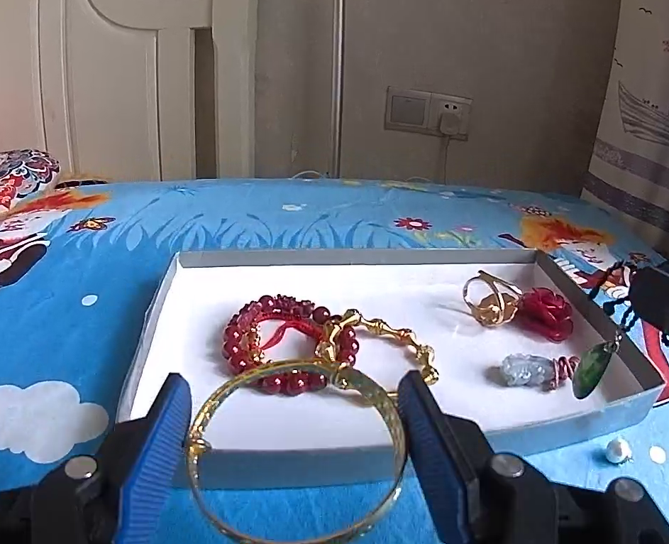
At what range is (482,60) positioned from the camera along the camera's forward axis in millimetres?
766

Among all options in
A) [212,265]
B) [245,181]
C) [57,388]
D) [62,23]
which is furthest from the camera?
[62,23]

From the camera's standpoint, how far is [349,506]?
0.560 ft

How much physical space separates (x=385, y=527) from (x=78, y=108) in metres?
0.991

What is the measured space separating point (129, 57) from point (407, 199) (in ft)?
2.169

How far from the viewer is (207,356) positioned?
0.243 metres

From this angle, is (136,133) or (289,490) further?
(136,133)

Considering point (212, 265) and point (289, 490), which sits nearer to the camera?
point (289, 490)

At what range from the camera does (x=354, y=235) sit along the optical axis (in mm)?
415

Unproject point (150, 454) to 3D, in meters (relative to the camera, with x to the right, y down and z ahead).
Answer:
(-0.036, 0.036, 0.075)

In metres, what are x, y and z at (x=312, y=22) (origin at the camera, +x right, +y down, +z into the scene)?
(-0.034, -0.487, 0.756)

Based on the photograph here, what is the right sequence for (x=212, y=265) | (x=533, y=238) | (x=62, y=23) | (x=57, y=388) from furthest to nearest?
(x=62, y=23), (x=533, y=238), (x=212, y=265), (x=57, y=388)

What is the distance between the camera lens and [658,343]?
28.7 centimetres

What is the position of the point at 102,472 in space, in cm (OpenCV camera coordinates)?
(-4.1, 3.6, 6.5)

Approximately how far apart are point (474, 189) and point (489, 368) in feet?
1.247

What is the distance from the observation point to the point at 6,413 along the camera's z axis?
0.600 ft

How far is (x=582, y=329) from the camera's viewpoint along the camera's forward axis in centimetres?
27.8

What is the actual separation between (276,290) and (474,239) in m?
0.229

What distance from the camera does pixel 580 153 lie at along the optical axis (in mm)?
828

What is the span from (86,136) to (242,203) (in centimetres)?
63.2

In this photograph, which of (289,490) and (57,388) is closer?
(289,490)

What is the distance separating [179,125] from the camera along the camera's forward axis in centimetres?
82.1

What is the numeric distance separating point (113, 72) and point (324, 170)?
1.652 feet
